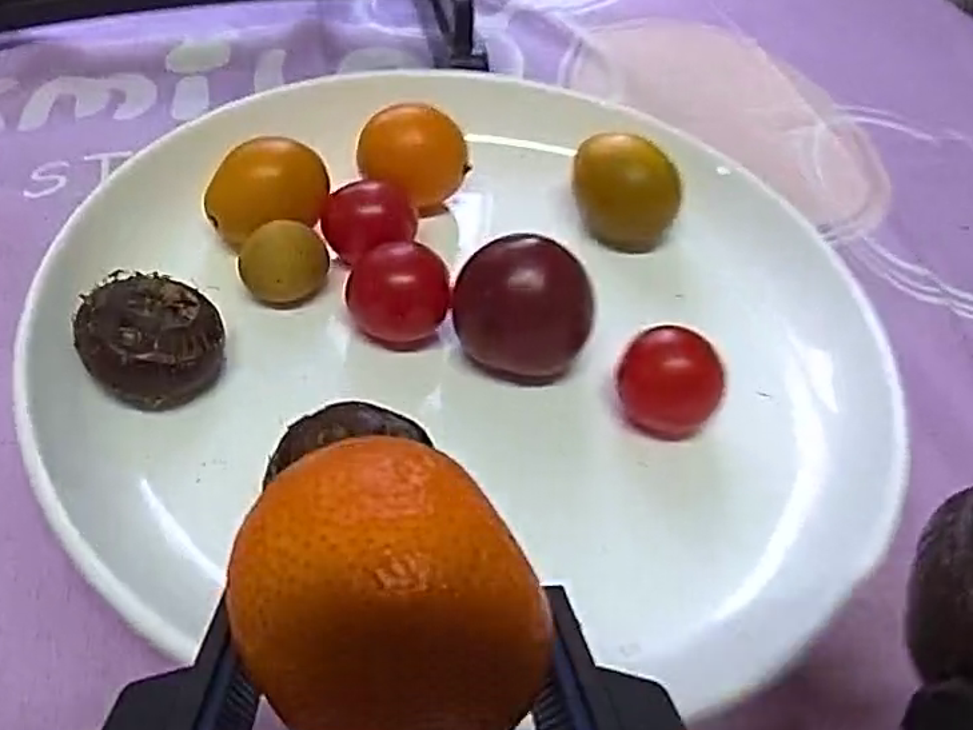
<question>Someone behind the camera has a finger on the big mandarin seen at x=385, y=605. Should I tell them to slide it right or left to reach the red tomato seen at x=673, y=377?</question>
<answer>right</answer>
<question>Treating the picture as a map oriented with north at the top, which is further south: the big mandarin seen at x=385, y=605 or the yellow-green fruit seen at x=280, y=262?</question>
<answer>the big mandarin</answer>
<question>If the red tomato seen at x=673, y=377 tows the big mandarin seen at x=385, y=605 behind it, which way is the pair heading in the image, right or left?</question>
<answer>right</answer>
<question>If the camera pans right, does the yellow-green fruit seen at x=280, y=262 leave the frame earlier or later than whatever is at the centre right now?</question>
<answer>earlier</answer>
<question>Would the white plate seen at x=704, y=557 get closer to the centre if the camera's view shifted left?</question>
<answer>no</answer>
